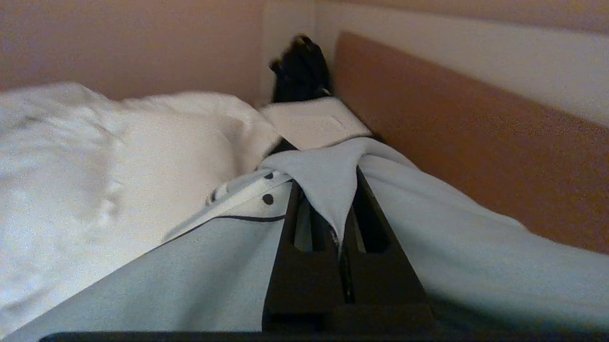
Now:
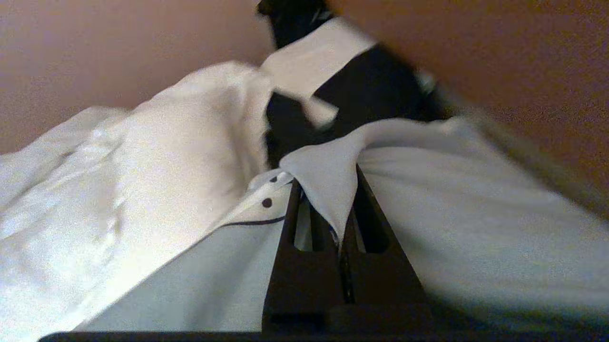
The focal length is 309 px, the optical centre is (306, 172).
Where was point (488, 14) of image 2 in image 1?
[476, 147]
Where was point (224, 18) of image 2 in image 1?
[235, 57]
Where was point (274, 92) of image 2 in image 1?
[279, 138]
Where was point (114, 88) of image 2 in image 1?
[100, 73]
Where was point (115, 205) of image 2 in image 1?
[110, 188]
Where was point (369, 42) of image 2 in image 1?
[364, 128]
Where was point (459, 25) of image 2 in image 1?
[451, 146]
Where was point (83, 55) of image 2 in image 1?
[84, 32]
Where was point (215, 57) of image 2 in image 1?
[212, 85]
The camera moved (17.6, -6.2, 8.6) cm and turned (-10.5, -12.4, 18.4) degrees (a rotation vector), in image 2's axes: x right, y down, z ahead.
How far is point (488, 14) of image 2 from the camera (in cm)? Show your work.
In image 1: (476, 147)
Lens distortion: small
Without the rotation = (476, 147) rotated by (10.5, 12.4, -18.4) degrees = (557, 3)
Shift in x = 557 − 488 = 69 px
Pixels from centre = 557 − 306 = 251 px
Depth = (focal length × move right − pixels from centre × move ahead) ÷ shift = (309 × 17.6 − 251 × 8.6) ÷ 69 = (5438.4 − 2158.6) ÷ 69 = 3279.8 ÷ 69 = 47.5 cm
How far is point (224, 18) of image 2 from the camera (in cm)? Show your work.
In image 1: (235, 57)
Lens distortion: small
Without the rotation = (235, 57) rotated by (10.5, 12.4, -18.4) degrees = (256, 14)
Shift in x = 256 − 224 = 32 px
Pixels from centre = 256 − 306 = -50 px
Depth = (focal length × move right − pixels from centre × move ahead) ÷ shift = (309 × 17.6 − (-50) × 8.6) ÷ 32 = (5438.4 − (-430)) ÷ 32 = 5868.4 ÷ 32 = 183.4 cm
